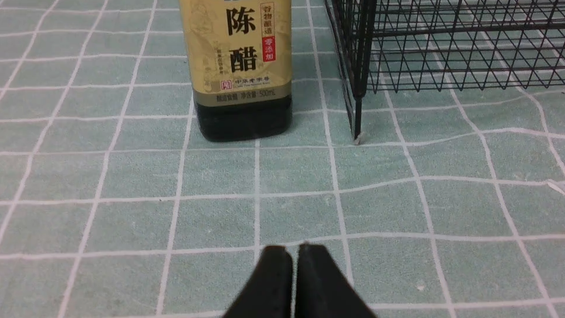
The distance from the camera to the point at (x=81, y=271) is 10.8 inches.
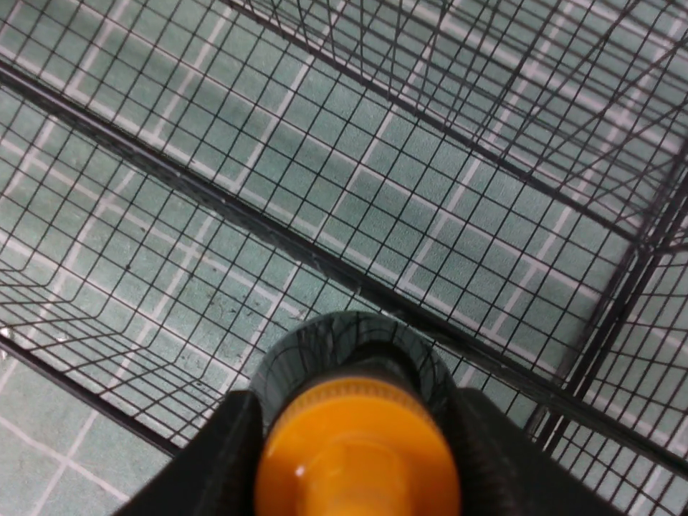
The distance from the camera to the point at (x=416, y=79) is 12.6 inches.
